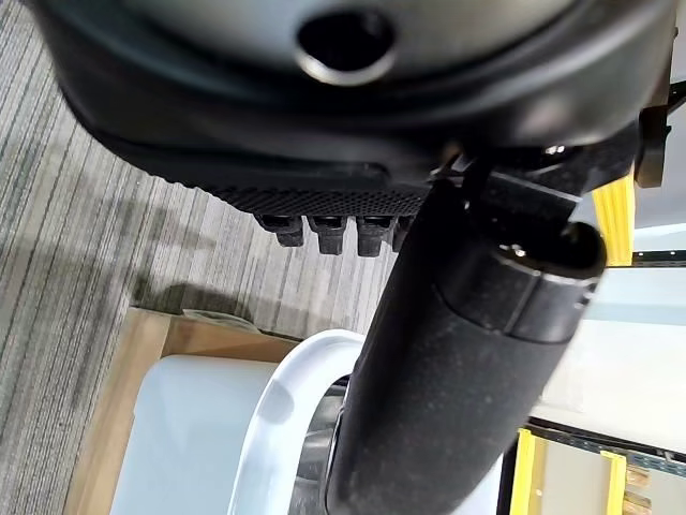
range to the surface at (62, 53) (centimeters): 4.4
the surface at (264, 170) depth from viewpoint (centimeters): 6.0
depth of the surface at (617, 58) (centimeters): 4.6
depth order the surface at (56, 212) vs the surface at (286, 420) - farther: surface at (56, 212)
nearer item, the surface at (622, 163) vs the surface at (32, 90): surface at (622, 163)
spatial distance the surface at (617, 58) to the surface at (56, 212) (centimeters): 58.8
